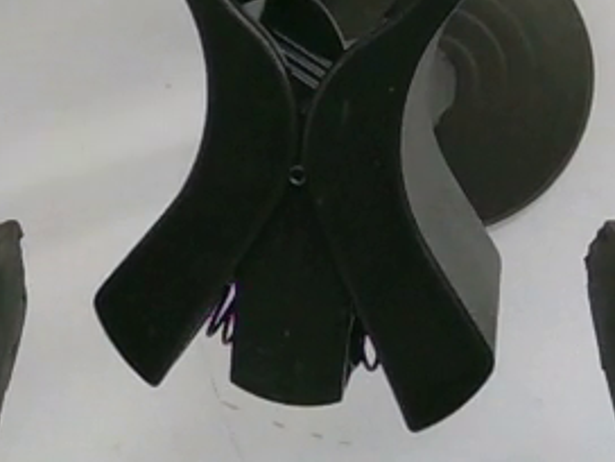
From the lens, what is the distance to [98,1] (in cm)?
36.7

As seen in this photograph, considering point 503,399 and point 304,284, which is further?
point 503,399

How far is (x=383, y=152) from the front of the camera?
0.12 metres

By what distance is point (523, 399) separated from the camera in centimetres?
36.0

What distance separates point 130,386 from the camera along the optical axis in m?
0.39

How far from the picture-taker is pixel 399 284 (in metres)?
0.13

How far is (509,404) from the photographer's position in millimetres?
362

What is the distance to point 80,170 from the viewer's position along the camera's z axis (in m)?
0.38

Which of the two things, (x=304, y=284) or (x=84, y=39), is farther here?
(x=84, y=39)

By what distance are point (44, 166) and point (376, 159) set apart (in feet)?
0.93

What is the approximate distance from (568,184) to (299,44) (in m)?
0.24

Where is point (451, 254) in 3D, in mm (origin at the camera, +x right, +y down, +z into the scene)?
(19, 3, 133)

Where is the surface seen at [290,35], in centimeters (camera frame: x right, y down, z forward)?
(-0.2, -2.6, 12.5)

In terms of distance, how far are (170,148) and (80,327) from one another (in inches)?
3.18

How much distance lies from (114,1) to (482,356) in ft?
0.91

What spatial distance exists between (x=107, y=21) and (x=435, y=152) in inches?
10.06

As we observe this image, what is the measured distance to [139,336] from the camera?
0.14 meters

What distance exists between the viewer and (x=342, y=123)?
0.12 metres

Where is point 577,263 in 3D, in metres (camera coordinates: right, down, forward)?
(0.096, 0.011, 0.349)
